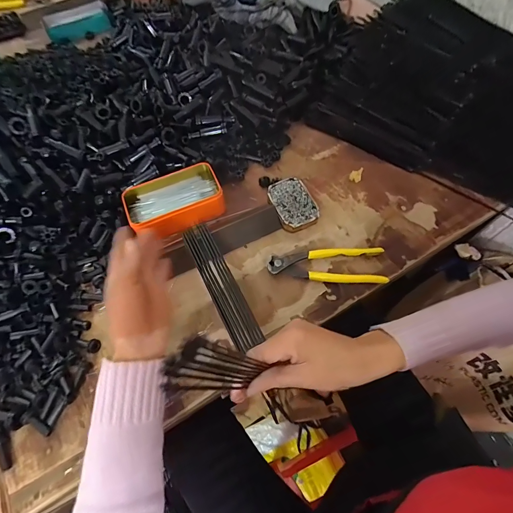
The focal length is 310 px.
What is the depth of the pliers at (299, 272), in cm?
44.0
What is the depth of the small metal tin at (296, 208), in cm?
48.4
